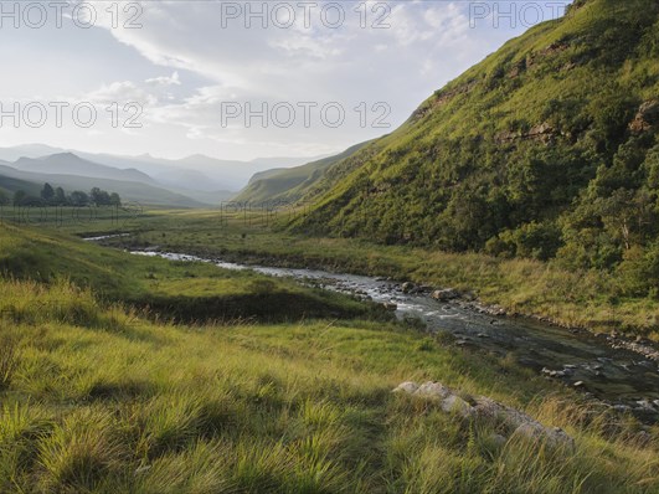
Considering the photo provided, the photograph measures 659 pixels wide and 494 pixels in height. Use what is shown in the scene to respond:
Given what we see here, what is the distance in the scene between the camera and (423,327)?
22.5 m

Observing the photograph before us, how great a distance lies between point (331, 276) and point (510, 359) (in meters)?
25.7

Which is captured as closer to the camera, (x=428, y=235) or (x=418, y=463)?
(x=418, y=463)

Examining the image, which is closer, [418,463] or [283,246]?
[418,463]

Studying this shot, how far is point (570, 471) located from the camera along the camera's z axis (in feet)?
15.3

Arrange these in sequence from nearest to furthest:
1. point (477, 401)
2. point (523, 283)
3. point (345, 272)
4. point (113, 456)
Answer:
point (113, 456) → point (477, 401) → point (523, 283) → point (345, 272)

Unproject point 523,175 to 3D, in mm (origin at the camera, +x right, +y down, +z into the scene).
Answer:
(23390, -8609, 44723)

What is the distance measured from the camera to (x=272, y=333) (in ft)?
57.2

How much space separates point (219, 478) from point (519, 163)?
170 ft

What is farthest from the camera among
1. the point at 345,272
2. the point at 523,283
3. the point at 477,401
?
the point at 345,272

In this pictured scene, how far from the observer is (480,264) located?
120ft

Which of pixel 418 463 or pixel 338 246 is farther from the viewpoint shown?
pixel 338 246

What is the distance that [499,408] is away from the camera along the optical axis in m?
6.60

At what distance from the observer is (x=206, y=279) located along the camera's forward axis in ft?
84.4

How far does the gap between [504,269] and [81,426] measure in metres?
35.4

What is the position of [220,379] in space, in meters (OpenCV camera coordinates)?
(-1.75, 2.13, 6.14)

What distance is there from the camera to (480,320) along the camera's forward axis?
25119 millimetres

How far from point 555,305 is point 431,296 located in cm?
934

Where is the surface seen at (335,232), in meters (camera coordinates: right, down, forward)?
(1.17, -2.51, 66.25)

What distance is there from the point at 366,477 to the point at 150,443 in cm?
241

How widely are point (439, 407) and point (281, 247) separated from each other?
52.5 meters

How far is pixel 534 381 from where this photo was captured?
15.2 meters

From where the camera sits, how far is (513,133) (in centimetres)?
5186
